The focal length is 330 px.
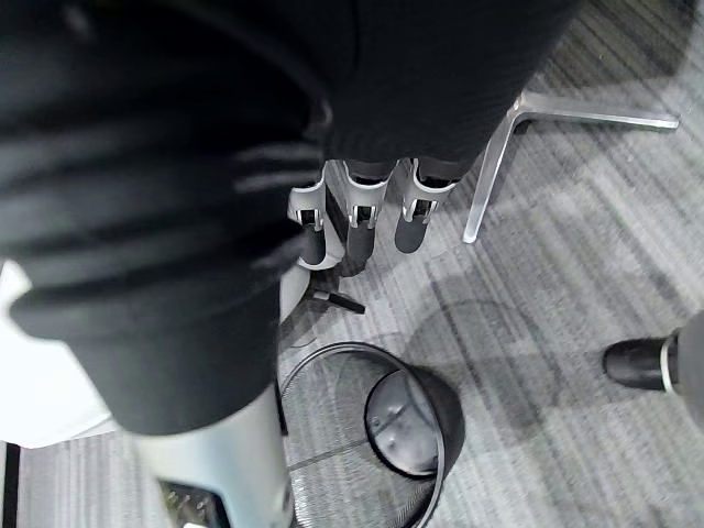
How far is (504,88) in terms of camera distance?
0.063 m

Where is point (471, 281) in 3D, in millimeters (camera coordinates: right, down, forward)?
(230, 5, 585)

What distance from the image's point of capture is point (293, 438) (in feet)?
2.257

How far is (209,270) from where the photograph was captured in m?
0.053

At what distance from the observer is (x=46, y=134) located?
0.039m

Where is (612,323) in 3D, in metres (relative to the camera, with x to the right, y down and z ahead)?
(0.395, 0.066, 0.480)

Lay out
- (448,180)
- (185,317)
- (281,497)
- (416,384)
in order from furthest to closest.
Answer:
1. (416,384)
2. (448,180)
3. (281,497)
4. (185,317)

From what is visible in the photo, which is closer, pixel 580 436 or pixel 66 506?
pixel 580 436

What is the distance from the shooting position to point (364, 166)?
0.358 feet

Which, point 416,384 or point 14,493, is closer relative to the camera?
point 416,384

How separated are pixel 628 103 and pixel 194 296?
0.713 meters

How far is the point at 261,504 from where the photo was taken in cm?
7.7

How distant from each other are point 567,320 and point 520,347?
78mm

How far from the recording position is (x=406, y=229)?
6.50 inches

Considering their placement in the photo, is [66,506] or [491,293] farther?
[66,506]

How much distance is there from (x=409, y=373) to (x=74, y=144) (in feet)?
1.374

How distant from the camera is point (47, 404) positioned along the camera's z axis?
1.581ft

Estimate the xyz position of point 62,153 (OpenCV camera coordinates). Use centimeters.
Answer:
(-3.4, -1.5, 4.0)

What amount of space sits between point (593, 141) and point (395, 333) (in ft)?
1.499

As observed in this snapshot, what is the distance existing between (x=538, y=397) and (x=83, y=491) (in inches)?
55.26

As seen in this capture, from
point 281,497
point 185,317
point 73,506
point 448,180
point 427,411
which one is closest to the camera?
point 185,317

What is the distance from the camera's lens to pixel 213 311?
0.056 meters

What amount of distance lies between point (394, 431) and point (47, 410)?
0.535 meters
